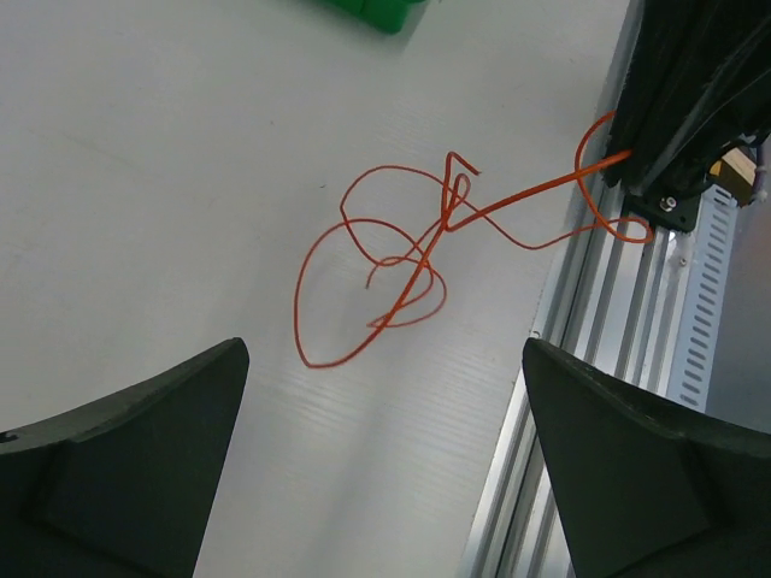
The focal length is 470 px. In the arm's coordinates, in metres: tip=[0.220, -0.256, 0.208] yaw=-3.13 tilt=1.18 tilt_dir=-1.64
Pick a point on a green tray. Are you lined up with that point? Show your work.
Green tray: at (394, 17)
Going straight down, the gripper lands at: (333, 398)
Gap right in the image ~ 0.039 m
Gap up in the image ~ 0.321 m
Image right, in the arm's axes = (cos(yaw), sin(yaw)) = (cos(-3.13), sin(-3.13)) = (-1.000, -0.012)
Image up, in the arm's axes = (-sin(yaw), cos(yaw)) = (0.012, -1.000)
Move = gap right * image right + gap up * image up = 0.039 * (-1.000, -0.012) + 0.321 * (0.012, -1.000) = (-0.035, -0.321) m
New position = tip + move = (0.220, -0.256) + (-0.035, -0.321) = (0.185, -0.577) m
Distance to move = sqrt((-0.035)**2 + (-0.321)**2) = 0.323 m
Lined up (within 0.02 m)? 0.323 >= 0.02, so no
